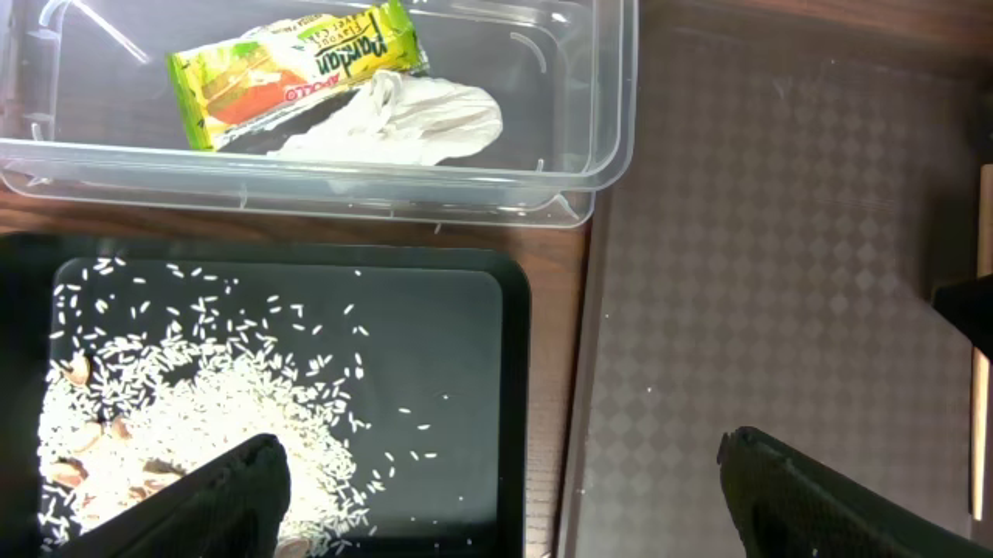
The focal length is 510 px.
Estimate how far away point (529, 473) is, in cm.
30.2
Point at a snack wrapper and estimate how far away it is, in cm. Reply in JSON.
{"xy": [250, 79], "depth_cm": 27.2}
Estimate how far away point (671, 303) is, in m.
0.316
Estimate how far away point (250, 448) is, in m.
0.087
